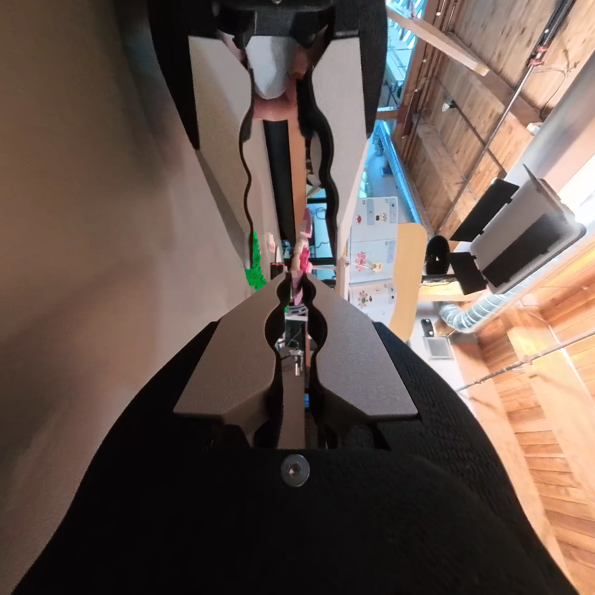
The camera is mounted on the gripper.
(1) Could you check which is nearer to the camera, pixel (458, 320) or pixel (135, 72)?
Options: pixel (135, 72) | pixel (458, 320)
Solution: pixel (135, 72)
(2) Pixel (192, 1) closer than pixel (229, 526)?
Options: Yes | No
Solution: No
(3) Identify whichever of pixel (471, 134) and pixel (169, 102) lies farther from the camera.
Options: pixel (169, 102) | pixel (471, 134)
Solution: pixel (471, 134)
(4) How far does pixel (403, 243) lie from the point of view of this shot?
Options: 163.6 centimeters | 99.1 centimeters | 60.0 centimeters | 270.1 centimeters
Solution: 60.0 centimeters
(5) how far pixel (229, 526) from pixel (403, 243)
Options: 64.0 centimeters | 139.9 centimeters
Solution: 64.0 centimeters
